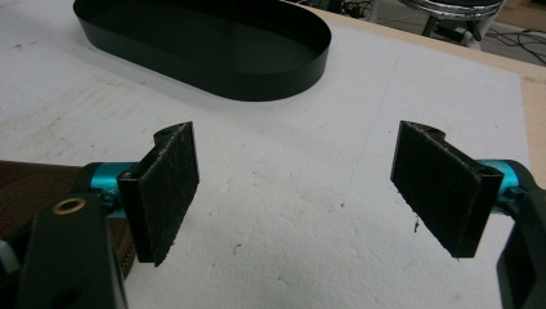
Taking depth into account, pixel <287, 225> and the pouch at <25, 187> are 15 cm apart.
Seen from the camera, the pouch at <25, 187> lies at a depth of 15 cm.
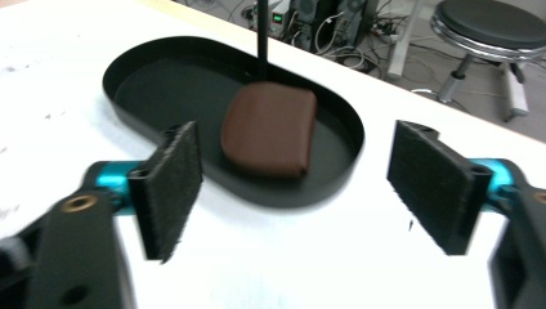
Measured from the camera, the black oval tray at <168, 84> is 34 cm away.
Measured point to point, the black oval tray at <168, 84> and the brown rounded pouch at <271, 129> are 16 cm apart.
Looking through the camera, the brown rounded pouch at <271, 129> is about 26 cm away.
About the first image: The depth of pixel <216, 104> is 25 cm.
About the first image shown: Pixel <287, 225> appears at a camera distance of 18 cm.
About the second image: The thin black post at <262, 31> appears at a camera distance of 29 cm.
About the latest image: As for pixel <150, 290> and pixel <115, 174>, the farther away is pixel <150, 290>.
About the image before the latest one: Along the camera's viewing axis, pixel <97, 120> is 23 cm out.
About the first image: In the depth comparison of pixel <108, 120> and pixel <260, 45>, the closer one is pixel <108, 120>.
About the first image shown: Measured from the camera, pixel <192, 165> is 11 cm away.
